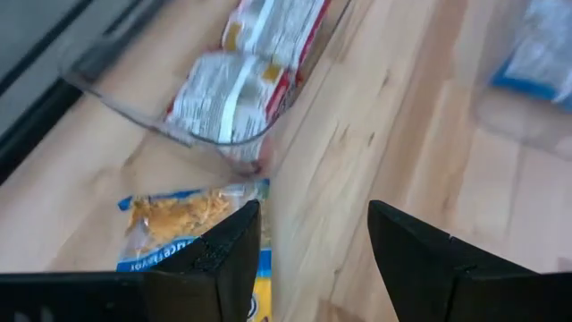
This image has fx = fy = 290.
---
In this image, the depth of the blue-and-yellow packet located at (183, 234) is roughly 0.236 m.
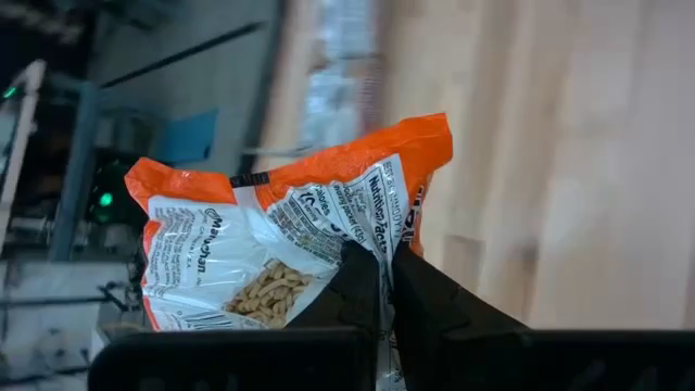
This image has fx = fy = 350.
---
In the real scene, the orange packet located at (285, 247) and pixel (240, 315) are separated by 0.024 m, point to point.
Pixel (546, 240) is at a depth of 0.289 m.
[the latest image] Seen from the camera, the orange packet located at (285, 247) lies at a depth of 0.106 m.
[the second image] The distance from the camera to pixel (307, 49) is 0.508 m.
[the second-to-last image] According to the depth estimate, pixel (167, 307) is 0.040 m from the camera.
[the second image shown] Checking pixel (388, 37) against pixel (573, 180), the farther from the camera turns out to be pixel (388, 37).
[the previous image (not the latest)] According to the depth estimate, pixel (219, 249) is 0.068 m from the camera.
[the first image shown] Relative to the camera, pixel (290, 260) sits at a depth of 0.257 m.
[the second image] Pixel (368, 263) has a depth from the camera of 0.089 m.
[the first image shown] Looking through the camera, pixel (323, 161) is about 0.297 m away.
